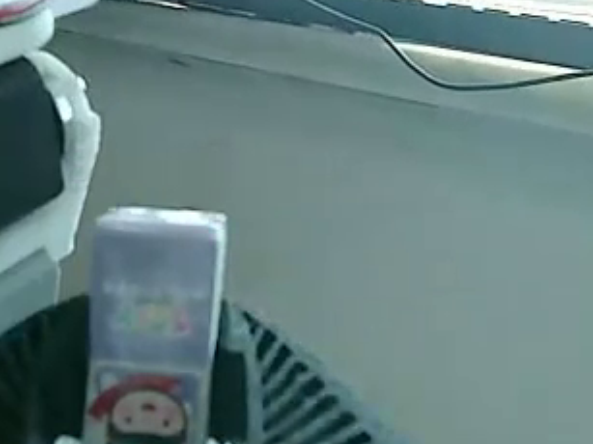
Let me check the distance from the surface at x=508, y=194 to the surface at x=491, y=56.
7.5 centimetres
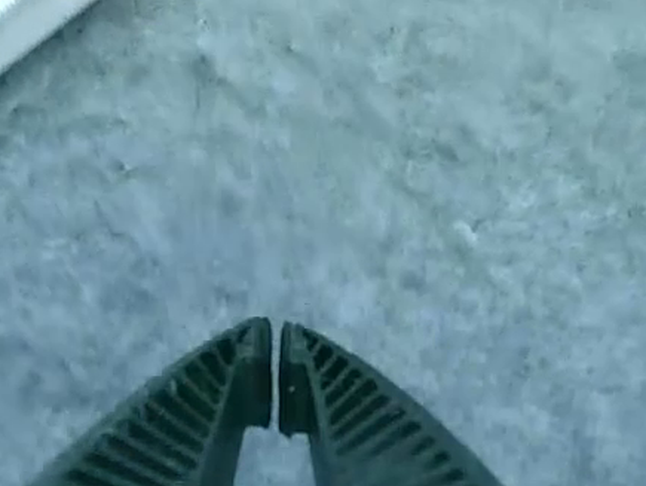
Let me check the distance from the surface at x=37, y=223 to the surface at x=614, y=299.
14.1 centimetres
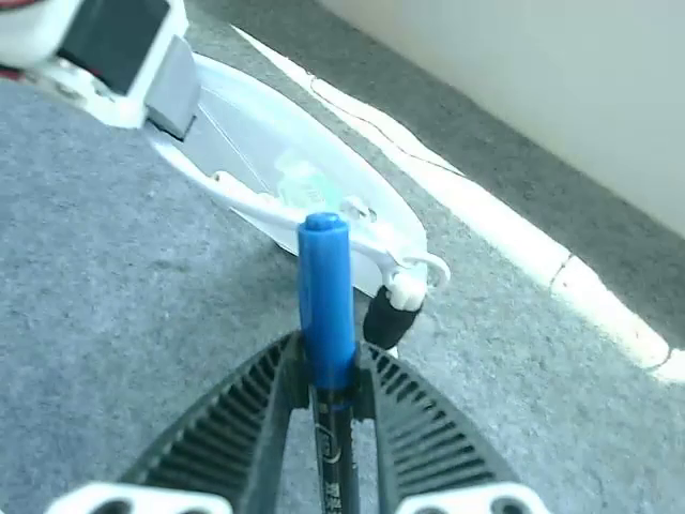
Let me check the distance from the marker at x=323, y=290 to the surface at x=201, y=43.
51.2 centimetres
